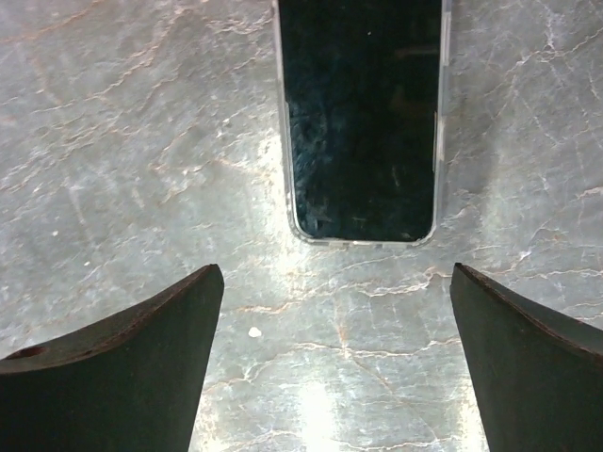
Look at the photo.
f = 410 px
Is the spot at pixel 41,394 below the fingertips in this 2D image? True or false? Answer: True.
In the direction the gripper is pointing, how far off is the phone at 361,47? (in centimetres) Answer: Roughly 9.0 cm ahead of the tips.
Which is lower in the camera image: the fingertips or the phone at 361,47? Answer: The fingertips are lower in the camera image.
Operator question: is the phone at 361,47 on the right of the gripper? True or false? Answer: True
